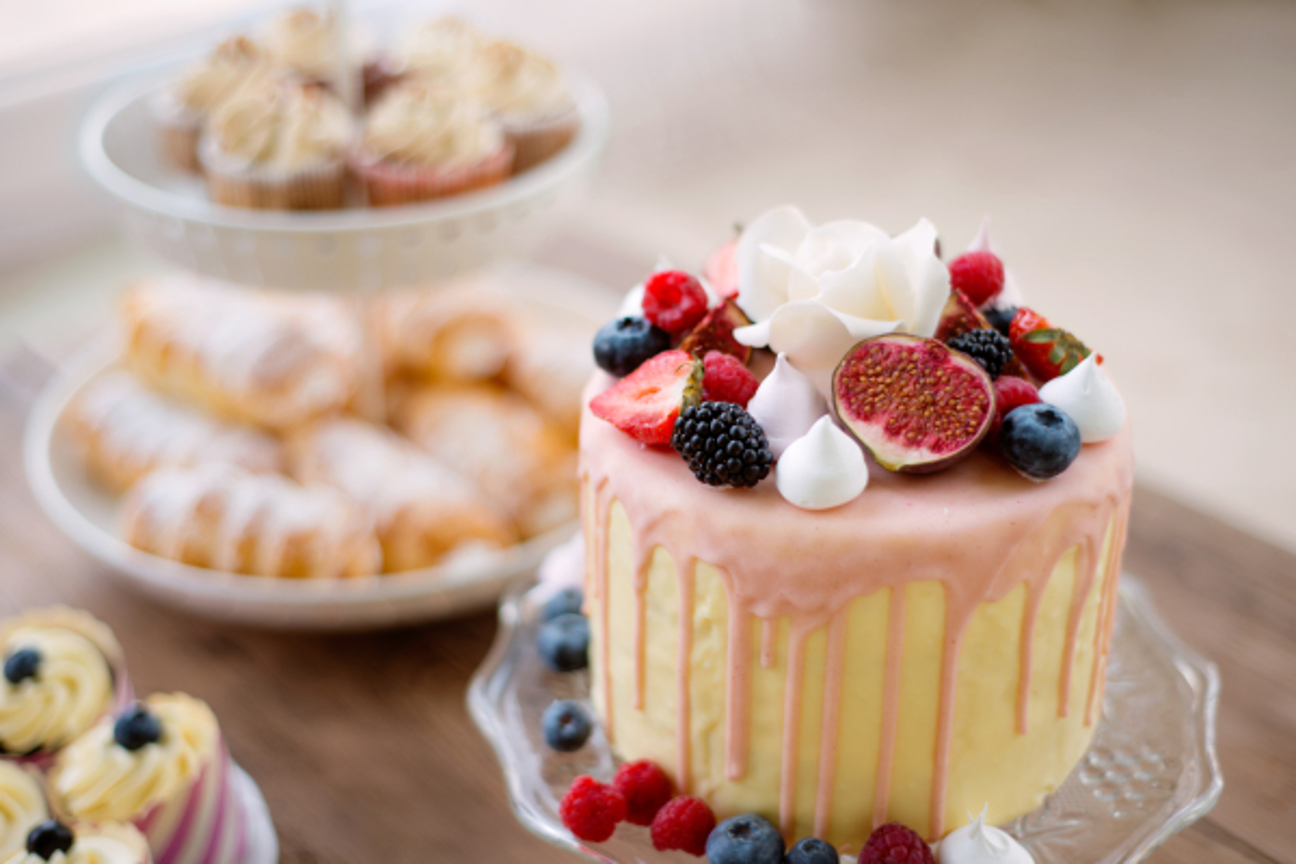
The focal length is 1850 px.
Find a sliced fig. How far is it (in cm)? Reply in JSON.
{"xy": [912, 402], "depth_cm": 47.4}
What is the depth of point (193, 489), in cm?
68.3
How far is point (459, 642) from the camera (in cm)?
67.9
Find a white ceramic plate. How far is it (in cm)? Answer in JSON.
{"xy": [284, 595], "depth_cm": 64.7}
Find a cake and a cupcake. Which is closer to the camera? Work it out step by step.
Cake: pixel (852, 532), depth ≈ 46.8 cm
Cupcake: pixel (428, 147), depth ≈ 69.6 cm
Compare the depths: 46.8 < 69.6
Closer to the camera: cake
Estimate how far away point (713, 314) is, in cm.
51.9
